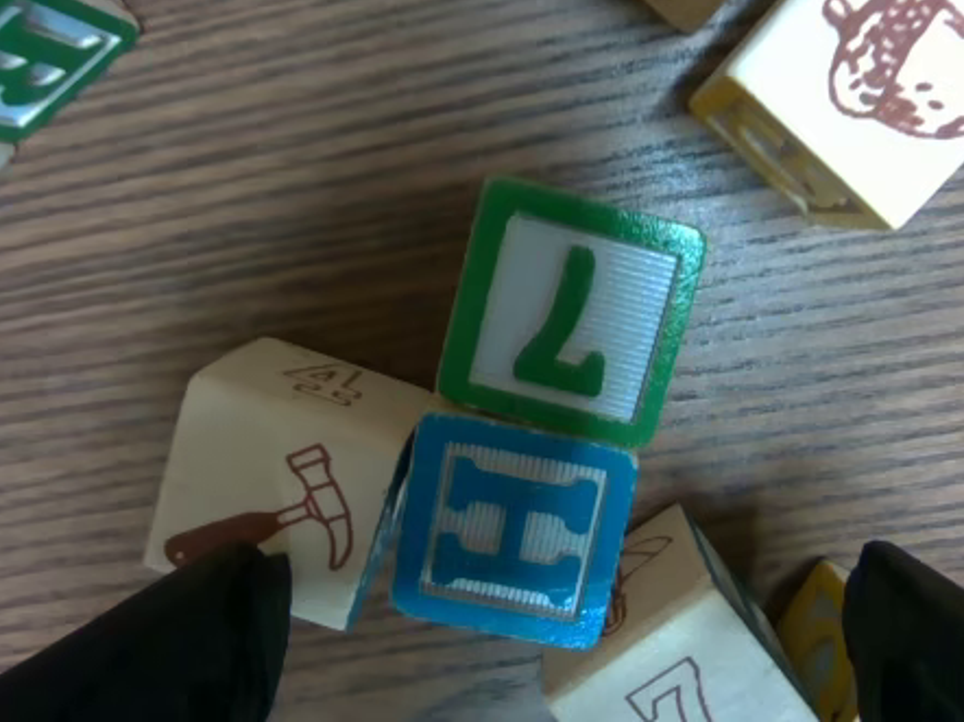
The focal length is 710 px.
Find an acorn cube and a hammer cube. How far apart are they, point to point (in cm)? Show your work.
Acorn cube: pixel (908, 68), depth: about 8.6 cm
Hammer cube: pixel (278, 507), depth: about 9.7 cm
Offset in the image plane: about 9.9 cm
Depth offset = 9.7 - 8.6 = 1.1 cm
Distance = sqrt(offset in the image plane^2 + depth offset^2) = sqrt(9.9^2 + 1.1^2) = 10.0 cm
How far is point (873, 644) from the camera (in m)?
0.087
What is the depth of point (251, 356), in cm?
11.0
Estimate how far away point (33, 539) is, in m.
0.133
